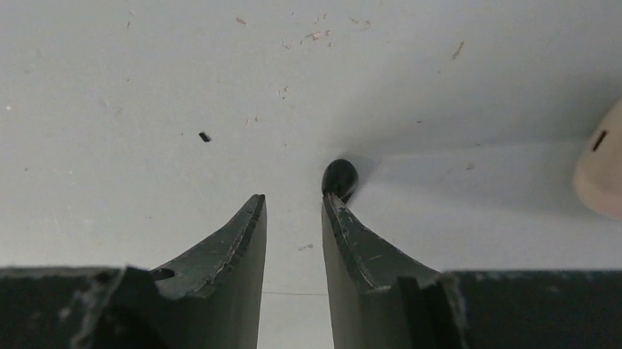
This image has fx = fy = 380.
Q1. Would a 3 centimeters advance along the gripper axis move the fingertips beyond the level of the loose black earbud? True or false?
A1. True

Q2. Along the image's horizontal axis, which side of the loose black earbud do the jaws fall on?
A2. Left

